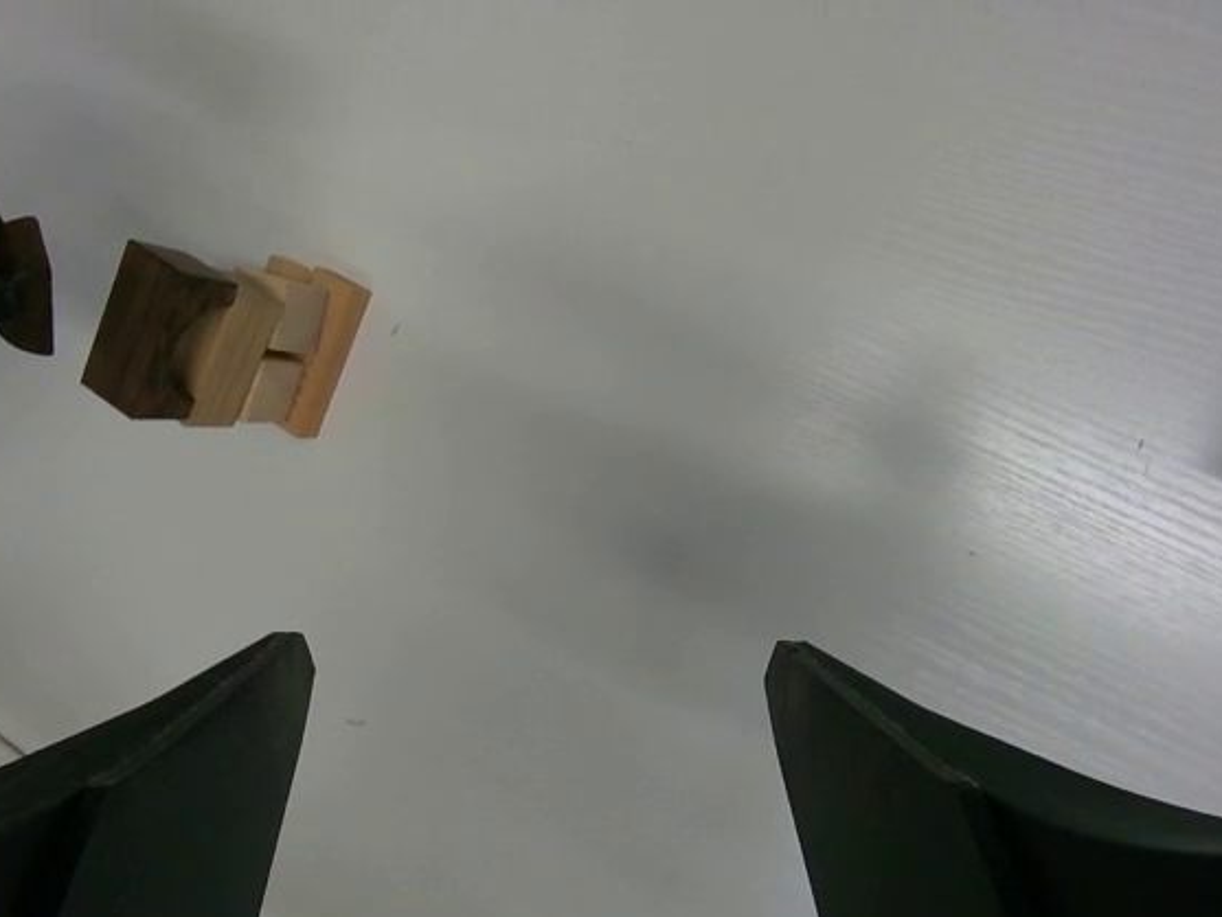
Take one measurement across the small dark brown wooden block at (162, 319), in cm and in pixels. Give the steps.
Physical span ~ 6.3 cm
Opposite edges: (126, 413), (187, 255)
Span in pixels = sqrt((187 - 126)**2 + (413 - 255)**2) = 169 px
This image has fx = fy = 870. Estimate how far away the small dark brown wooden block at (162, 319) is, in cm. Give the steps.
Distance from the camera = focal length * physical span / span in pixels = 870 * 6.3 / 169 = 32.4 cm
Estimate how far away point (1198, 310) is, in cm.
27.9
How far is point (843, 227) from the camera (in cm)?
31.6
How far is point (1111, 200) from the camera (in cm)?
28.4
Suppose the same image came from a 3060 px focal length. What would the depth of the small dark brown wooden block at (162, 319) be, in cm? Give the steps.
Distance from the camera = focal length * physical span / span in pixels = 3060 * 6.3 / 169 = 114.1 cm
